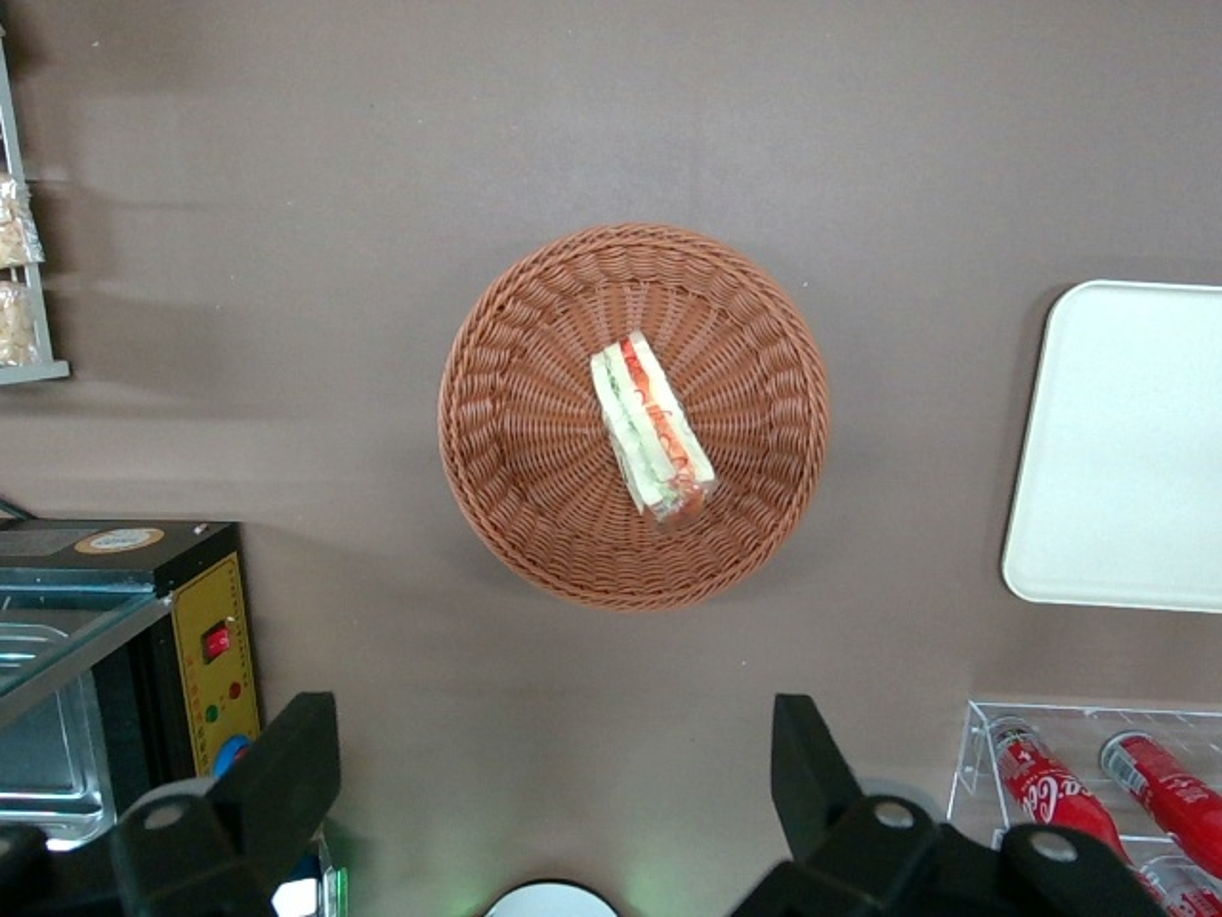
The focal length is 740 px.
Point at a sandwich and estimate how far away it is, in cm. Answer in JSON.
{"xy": [650, 430], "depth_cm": 51.5}
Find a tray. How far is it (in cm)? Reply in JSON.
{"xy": [1127, 446], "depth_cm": 59.7}
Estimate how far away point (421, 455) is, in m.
0.62
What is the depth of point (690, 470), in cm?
49.0
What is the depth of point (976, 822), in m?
0.69
